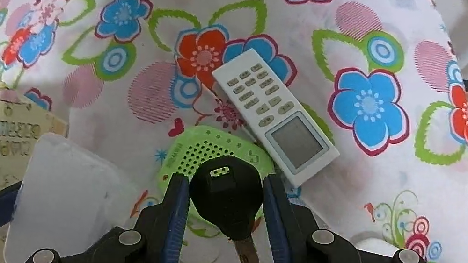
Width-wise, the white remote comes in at 4.4 cm.
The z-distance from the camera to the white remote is 22.4 cm.
